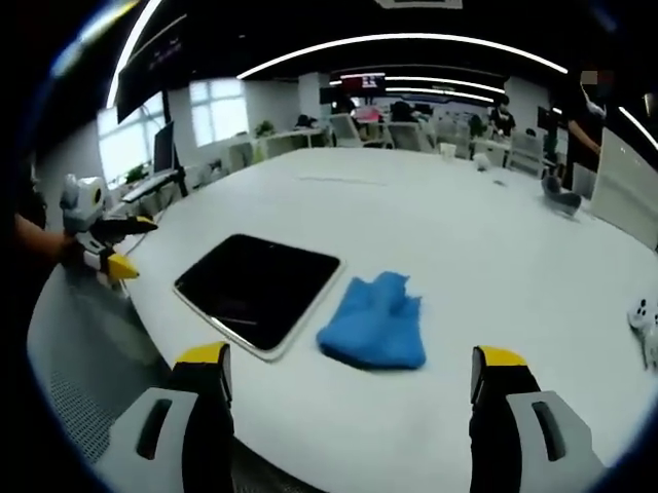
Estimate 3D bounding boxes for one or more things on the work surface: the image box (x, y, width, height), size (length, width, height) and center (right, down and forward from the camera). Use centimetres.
blue cloth: [317, 272, 109, 97]; [9.8, 9.3, 2.4]; [4.4, 6.9, 19.5] cm

